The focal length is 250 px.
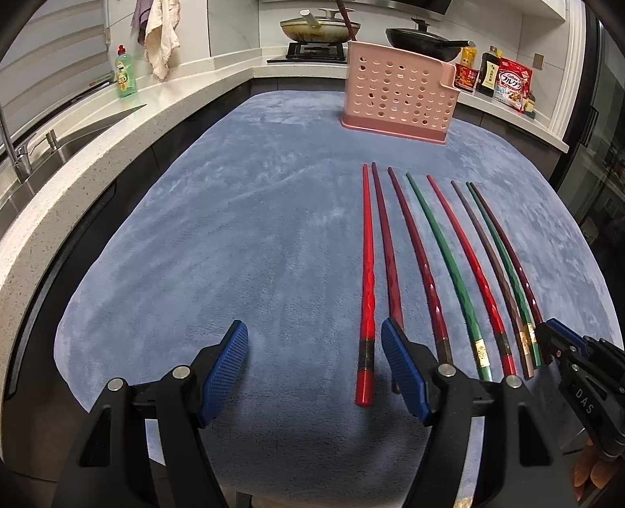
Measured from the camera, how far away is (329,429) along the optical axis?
108mm

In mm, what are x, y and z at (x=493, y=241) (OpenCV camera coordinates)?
(186, -14, 206)

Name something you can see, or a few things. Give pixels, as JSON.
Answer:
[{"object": "green soap bottle", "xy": [125, 72]}, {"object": "white counter", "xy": [93, 146]}]

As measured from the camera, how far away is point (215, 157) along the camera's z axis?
11.02 inches

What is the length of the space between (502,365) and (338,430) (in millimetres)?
125

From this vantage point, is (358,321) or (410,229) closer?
(358,321)

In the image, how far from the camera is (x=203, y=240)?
0.618 ft

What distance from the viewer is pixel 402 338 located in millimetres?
96

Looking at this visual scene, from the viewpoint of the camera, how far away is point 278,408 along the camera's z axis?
0.115 meters

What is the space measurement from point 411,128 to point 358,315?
332 mm

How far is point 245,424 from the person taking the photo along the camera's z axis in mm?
107

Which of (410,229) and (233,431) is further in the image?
(410,229)

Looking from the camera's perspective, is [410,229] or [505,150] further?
[505,150]

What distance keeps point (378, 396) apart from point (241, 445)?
0.081 meters

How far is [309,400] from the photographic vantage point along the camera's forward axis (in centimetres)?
11.9

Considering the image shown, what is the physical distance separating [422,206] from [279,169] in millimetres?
156

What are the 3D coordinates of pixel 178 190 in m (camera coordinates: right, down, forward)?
(-0.146, -0.070, 0.236)

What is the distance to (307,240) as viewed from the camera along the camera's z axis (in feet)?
0.629
